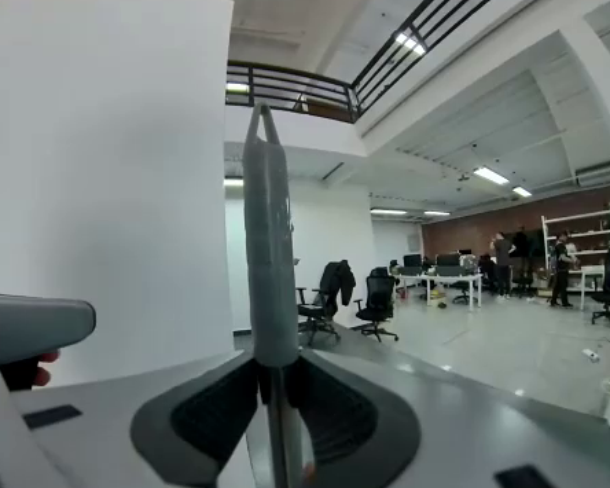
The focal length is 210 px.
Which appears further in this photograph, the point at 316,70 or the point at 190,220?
the point at 316,70

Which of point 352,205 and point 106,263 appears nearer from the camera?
point 106,263

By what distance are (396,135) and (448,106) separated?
23.19 inches

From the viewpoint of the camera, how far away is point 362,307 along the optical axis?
143.05 inches

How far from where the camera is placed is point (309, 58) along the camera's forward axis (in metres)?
3.36

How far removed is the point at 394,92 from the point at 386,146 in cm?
57.4

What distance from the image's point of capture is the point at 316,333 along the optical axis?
2932 millimetres

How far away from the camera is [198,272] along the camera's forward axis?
353 mm

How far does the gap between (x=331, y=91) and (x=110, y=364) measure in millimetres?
3338

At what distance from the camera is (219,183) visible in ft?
1.25

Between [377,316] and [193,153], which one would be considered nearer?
[193,153]

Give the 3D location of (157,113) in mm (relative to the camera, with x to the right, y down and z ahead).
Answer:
(-312, -289, 337)

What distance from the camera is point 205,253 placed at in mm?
362

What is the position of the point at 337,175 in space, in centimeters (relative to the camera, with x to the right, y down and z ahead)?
(52.9, -109.9, 323.5)

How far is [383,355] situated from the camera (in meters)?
2.14

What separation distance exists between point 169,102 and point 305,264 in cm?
300.0

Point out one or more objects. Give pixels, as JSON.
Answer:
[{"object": "slim grey broom handle", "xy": [271, 235]}, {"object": "white wall", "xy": [66, 180]}]

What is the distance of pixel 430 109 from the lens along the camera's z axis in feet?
5.03
